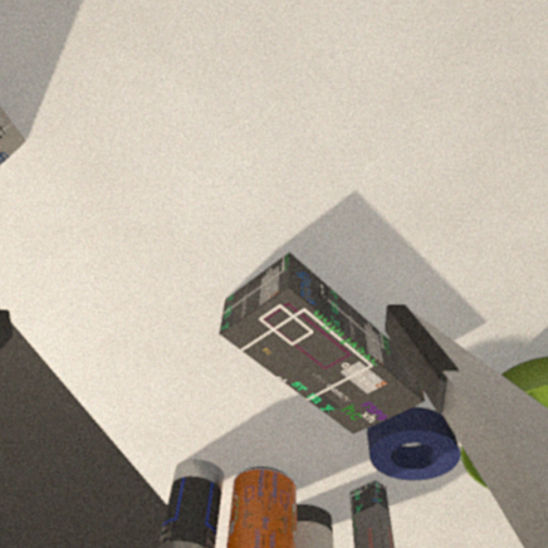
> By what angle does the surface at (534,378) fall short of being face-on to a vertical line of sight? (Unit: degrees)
60°.
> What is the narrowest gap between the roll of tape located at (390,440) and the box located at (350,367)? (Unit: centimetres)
2.9 cm.
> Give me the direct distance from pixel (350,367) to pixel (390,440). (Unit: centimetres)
9.3 cm.
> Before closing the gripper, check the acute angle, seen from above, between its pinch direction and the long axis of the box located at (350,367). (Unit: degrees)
44°.
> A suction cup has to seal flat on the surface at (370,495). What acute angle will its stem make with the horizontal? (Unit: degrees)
1°.
